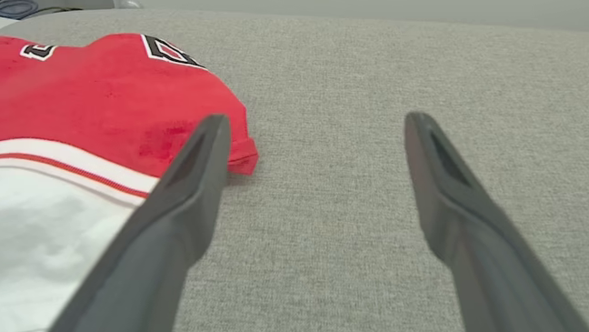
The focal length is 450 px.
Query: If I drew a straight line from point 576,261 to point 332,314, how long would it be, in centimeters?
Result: 12.9 centimeters
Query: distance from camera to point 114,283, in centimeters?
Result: 6.9 centimeters
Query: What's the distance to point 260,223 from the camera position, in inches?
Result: 9.6 inches
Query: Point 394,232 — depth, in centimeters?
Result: 24.1 centimeters
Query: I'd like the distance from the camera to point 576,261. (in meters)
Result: 0.231 meters
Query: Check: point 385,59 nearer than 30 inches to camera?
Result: yes
